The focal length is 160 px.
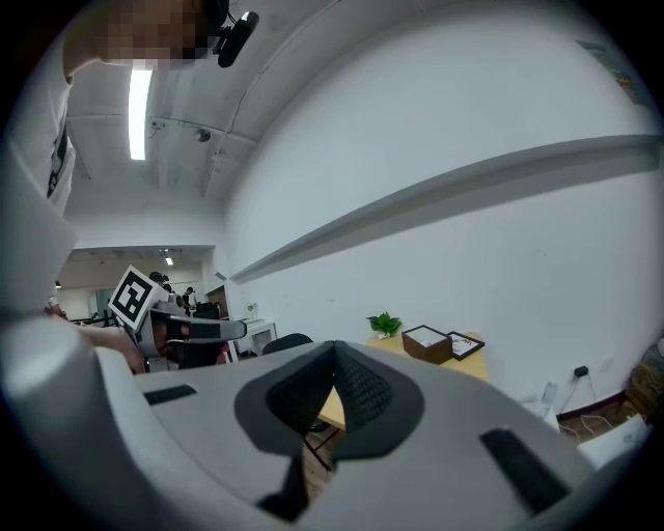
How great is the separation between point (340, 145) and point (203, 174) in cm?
305.2

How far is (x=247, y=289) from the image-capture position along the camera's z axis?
2.382 meters

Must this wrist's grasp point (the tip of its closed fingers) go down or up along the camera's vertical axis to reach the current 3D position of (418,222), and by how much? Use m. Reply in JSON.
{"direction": "up", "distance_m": 0.280}

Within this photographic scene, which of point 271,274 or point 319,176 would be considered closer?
point 319,176

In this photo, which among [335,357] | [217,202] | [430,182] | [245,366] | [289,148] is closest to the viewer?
[245,366]

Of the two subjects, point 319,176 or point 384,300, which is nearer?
point 384,300

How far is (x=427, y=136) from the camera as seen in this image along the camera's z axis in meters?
0.555

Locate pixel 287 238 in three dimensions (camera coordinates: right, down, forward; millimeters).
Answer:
(-382, -222, 1265)

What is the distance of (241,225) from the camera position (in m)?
2.084

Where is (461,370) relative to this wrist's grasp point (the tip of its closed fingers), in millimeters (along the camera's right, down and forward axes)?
(458, 324, 293)

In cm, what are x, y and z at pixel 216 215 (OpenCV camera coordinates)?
(-248.2, -104.6, 277.8)

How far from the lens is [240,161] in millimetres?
2056

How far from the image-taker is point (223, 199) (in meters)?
2.927

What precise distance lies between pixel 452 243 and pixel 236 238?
2.702 meters

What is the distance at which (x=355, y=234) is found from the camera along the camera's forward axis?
1.032m

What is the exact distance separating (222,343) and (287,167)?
1514 millimetres

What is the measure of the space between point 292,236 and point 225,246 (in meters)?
2.378

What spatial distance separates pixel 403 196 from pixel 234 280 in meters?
3.059

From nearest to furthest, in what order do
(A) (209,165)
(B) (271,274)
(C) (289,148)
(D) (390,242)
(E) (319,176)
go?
(D) (390,242), (E) (319,176), (C) (289,148), (B) (271,274), (A) (209,165)

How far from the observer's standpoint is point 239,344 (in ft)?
7.790

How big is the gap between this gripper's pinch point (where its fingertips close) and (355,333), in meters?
1.062

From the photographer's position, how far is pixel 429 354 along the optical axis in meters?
0.487

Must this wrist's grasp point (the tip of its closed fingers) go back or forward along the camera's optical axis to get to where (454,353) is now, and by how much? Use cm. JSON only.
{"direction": "forward", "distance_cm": 38.9}

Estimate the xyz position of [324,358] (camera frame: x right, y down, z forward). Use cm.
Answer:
(-0.6, 5.8, 8.9)

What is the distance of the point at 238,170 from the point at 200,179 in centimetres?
96.1

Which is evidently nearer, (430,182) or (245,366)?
(245,366)

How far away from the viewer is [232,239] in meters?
2.380
